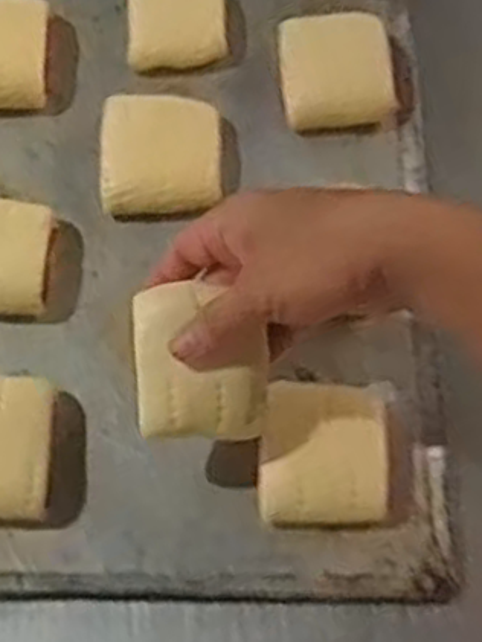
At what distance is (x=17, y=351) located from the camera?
60.9 centimetres

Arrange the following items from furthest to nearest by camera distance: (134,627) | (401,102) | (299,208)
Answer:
(401,102), (134,627), (299,208)

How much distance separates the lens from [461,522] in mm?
573

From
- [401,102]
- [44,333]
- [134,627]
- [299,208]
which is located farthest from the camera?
[401,102]

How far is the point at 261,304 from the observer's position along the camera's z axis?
479mm

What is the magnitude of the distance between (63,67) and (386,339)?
0.929 ft

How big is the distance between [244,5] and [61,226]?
0.688ft

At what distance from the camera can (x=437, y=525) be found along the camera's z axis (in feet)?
1.864

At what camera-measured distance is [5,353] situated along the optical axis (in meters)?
0.607

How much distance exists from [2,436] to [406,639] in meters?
0.242

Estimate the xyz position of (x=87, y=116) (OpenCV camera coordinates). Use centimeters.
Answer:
(-10.0, -13.3, 68.6)

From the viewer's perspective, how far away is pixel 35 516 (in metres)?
0.550

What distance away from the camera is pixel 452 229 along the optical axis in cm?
44.4

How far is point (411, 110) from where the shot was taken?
2.268 feet

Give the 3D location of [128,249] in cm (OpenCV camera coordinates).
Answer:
(-7.0, -4.4, 64.6)

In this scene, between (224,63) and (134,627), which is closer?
(134,627)

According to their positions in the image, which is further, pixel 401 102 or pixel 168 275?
pixel 401 102

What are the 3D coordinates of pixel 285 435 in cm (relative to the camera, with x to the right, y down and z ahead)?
(2.4, 6.2, 56.4)

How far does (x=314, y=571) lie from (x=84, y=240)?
0.248 metres

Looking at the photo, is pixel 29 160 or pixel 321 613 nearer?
pixel 321 613

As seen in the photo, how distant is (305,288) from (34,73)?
0.297 m

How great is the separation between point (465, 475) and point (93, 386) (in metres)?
0.218

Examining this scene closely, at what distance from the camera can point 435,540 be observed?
1.853 ft
